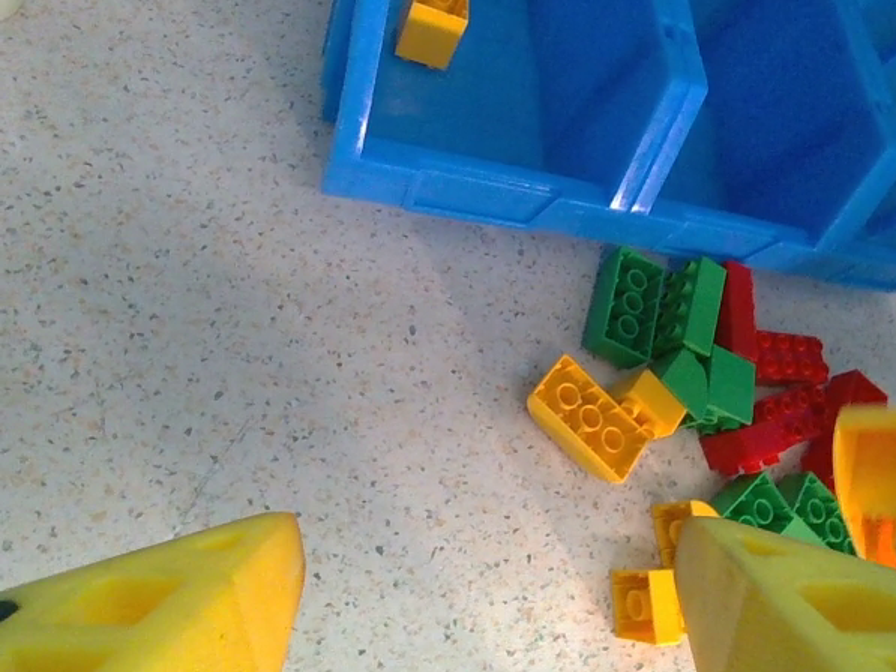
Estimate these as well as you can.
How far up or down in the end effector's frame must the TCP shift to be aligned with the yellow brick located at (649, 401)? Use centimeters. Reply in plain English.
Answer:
The gripper's vertical error to the yellow brick located at (649, 401), expressed in its own frame, is 9.5 centimeters down.
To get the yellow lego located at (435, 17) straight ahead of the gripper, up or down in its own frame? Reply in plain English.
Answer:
For pointing at the yellow lego located at (435, 17), the required vertical shift in the gripper's frame is up.
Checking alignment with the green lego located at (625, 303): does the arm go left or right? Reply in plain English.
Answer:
To reach the green lego located at (625, 303), the hand has to go right.
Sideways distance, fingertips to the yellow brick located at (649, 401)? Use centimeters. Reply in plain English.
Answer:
The lateral offset of the yellow brick located at (649, 401) from the gripper fingertips is 8.2 centimeters right.
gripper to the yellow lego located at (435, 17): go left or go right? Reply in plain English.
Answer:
To grasp the yellow lego located at (435, 17), the jaws have to slide left.
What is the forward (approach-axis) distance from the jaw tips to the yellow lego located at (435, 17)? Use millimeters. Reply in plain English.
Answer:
Depth-wise, along the approach, the yellow lego located at (435, 17) lies in front of the fingers by 293 millimeters.
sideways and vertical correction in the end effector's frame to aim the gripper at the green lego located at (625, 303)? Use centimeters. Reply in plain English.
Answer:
In the end effector's frame, pointing the fingers straight at the green lego located at (625, 303) calls for a shift of 7.6 centimeters right and 6.2 centimeters down.
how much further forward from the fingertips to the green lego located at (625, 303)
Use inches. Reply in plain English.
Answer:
Along the gripper's pointing direction, the green lego located at (625, 303) lies ahead of the fingertips by 9.2 inches.
